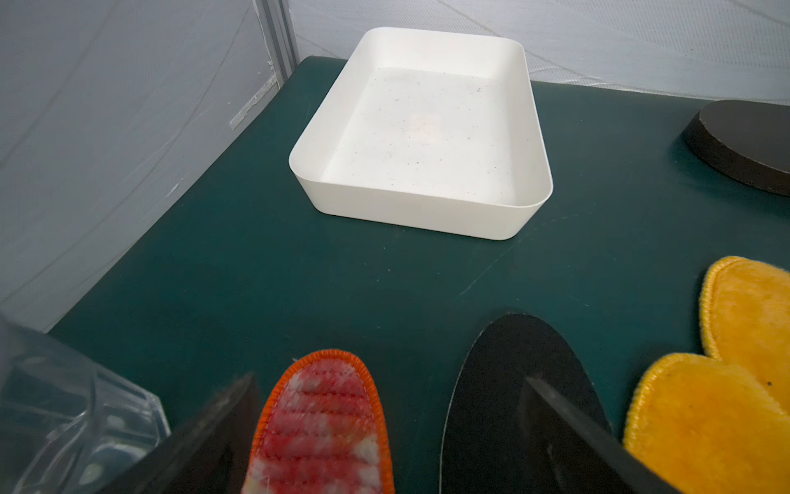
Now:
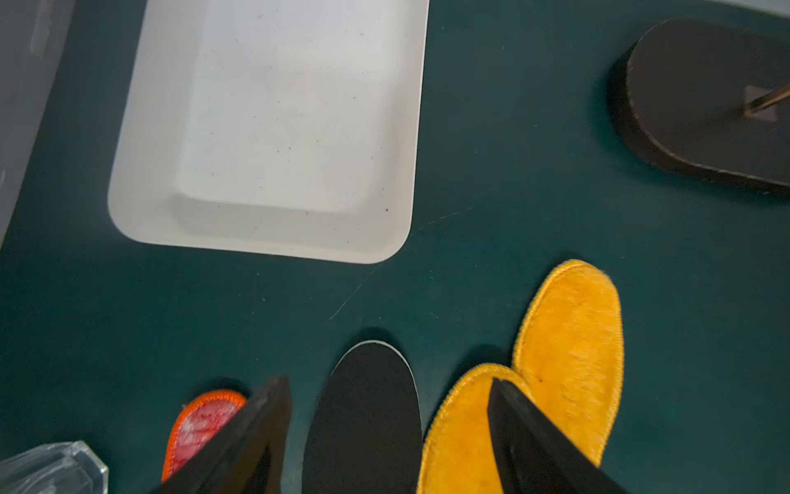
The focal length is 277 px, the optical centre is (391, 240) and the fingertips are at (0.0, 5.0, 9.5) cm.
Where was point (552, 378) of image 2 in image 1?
[781, 382]
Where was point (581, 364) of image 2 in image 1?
out of view
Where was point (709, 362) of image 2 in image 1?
out of view
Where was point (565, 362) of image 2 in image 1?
[787, 365]
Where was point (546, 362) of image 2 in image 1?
[761, 363]
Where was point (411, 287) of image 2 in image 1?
[546, 273]
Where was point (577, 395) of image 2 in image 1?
out of view
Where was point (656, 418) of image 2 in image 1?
out of view
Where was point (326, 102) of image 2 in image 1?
[447, 139]
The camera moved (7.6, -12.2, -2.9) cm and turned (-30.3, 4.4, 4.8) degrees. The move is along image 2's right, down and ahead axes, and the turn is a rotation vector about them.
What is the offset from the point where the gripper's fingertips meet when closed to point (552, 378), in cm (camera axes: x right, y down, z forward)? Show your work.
Match in image 1: (781, 382)
Lens distortion: small
With the camera's turn undone = (781, 382) rotated by (30.3, -4.4, -4.8) degrees = (701, 194)
Disparity in y = 194 - 378 = -184 px
Pixels from centre = 194 - 240 = -46 px
Depth = (focal length * move down - pixels from centre * move ahead) / disparity = (277 * (-12.2) - (-46) * (-2.9)) / (-184) = (-3379.4 - 133.4) / (-184) = -3512.8 / (-184) = 19.1 cm
Right of the camera ~ 11.1 cm
Down from the camera ~ 8.9 cm
Offset = (right, down, depth) - fingertips = (11.1, 8.9, 19.1) - (0.0, 5.0, 9.5) = (11.1, 3.9, 9.6) cm
Between the fingers? no
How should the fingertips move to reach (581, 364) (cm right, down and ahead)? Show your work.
Match in image 1: out of view, so can't triangulate
Depth by eye ~ 19.9 cm
Right of the camera ~ 13.7 cm
Down from the camera ~ 8.4 cm
Offset = (right, down, depth) - fingertips = (13.7, 8.4, 19.9) - (0.0, 5.0, 9.5) = (13.7, 3.4, 10.4) cm
Between the fingers? no
